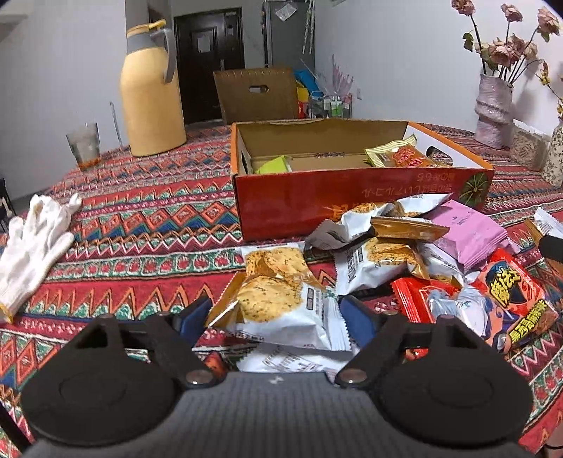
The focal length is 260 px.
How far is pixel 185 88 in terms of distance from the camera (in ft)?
13.142

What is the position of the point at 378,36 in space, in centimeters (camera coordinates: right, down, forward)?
(66.7, -131.1, 127.2)

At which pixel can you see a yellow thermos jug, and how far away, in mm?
[151, 91], 451 mm

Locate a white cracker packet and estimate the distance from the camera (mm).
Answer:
[281, 303], 132 mm

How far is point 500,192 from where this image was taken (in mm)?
347

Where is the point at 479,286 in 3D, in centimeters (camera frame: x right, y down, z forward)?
(15.3, 3.9, 15.4)

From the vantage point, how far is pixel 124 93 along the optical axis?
447 mm

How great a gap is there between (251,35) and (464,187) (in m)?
4.882

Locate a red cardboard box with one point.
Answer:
(359, 197)

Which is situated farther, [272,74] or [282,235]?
[272,74]

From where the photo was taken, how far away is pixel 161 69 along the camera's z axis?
17.10 inches

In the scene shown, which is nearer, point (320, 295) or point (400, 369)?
point (400, 369)

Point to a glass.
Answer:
(84,144)

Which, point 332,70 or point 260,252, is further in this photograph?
point 332,70

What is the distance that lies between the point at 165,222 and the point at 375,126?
1.250ft

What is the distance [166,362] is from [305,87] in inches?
112.83

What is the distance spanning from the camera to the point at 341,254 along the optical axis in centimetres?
22.2

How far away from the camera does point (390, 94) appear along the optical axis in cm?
137.0

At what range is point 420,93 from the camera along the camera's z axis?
1096mm

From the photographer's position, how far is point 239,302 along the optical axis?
13.2 cm

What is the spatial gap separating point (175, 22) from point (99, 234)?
499.1cm
